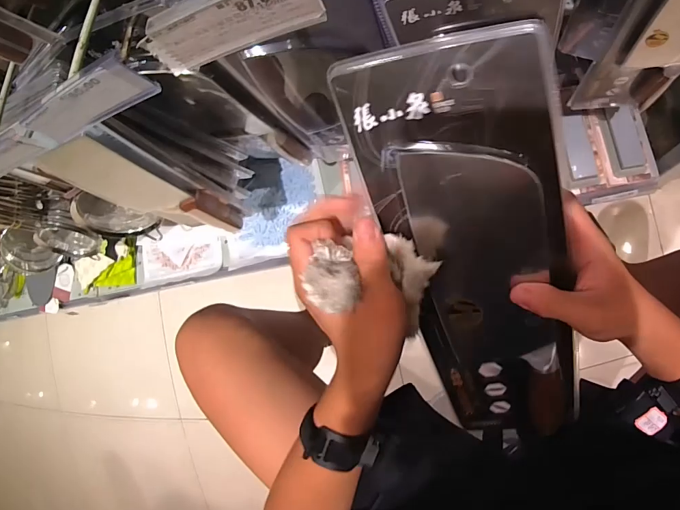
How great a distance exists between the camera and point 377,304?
10.19 inches

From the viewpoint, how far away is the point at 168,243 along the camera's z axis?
80.6 centimetres

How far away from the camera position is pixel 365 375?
0.922 feet

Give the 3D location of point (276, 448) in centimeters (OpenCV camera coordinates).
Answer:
(-7.1, 18.9, 38.3)

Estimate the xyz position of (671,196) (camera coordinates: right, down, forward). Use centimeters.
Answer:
(66.8, -11.6, 65.7)

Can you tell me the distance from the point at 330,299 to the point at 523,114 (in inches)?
5.97

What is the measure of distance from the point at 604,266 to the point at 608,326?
0.041 metres

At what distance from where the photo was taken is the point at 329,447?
299 mm

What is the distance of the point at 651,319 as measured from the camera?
233 mm

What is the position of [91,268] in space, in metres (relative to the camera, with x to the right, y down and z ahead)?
(-0.570, 0.038, 0.830)

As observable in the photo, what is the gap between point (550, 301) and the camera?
247 mm

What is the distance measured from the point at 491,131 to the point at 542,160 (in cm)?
3.5

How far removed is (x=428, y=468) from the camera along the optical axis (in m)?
0.380

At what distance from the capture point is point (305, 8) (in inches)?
6.79

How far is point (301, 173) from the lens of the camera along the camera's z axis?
743 millimetres
